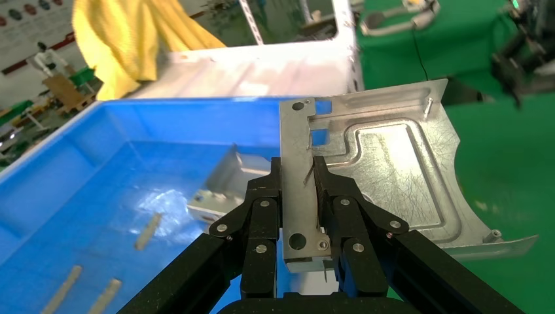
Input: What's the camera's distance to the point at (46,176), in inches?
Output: Approximately 12.4 inches.
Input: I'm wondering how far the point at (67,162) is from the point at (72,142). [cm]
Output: Approximately 2.5 centimeters.
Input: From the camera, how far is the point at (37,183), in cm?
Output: Approximately 31.1 centimeters.
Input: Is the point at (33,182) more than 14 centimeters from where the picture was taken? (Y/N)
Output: Y.
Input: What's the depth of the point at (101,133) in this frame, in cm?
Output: Approximately 36.3 centimeters.
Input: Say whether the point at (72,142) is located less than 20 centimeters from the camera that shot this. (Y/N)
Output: N.
